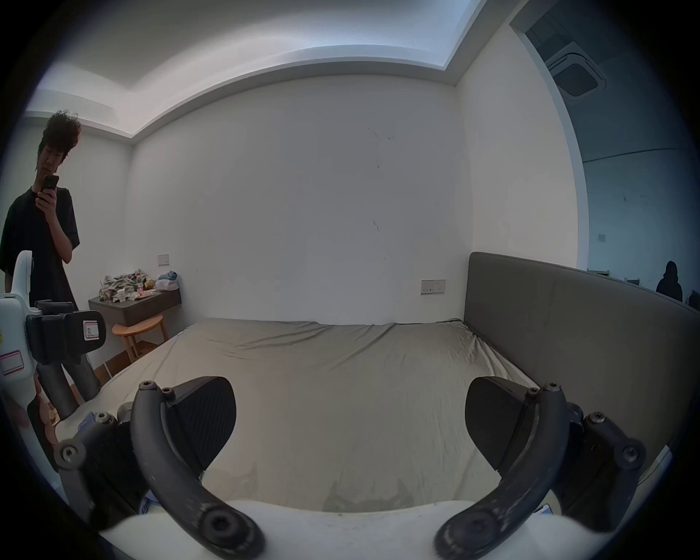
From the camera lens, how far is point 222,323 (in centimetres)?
133.5

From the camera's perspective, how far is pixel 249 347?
1046 millimetres

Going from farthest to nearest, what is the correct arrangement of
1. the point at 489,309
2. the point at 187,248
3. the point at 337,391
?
1. the point at 187,248
2. the point at 489,309
3. the point at 337,391

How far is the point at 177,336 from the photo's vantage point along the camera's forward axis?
1.065 metres

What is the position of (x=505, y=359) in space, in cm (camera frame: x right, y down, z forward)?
(79.8, 40.6, 81.6)

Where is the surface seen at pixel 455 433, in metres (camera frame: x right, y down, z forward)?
(0.334, 0.486, 0.483)

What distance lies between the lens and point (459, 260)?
129.9cm

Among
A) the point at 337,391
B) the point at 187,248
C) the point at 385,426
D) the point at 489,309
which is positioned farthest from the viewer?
the point at 187,248

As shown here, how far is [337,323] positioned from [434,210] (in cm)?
100.6

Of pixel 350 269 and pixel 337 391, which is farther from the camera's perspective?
pixel 350 269

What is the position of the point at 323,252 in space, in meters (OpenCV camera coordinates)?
(-0.168, -0.179, 1.319)

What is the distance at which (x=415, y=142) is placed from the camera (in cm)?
115.1

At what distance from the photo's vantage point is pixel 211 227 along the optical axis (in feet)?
4.238

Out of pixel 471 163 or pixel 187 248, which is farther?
pixel 187 248

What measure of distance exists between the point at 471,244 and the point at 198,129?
234.9 centimetres

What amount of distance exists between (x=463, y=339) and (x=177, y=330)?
235.9cm

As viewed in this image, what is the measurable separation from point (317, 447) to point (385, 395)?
1.102ft

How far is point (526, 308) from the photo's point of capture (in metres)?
0.705

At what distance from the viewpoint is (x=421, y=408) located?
62.2 centimetres

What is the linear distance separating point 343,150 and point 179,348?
1.614 m

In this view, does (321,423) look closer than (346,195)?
Yes

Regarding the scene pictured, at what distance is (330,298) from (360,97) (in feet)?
4.782

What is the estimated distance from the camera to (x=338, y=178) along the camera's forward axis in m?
1.223
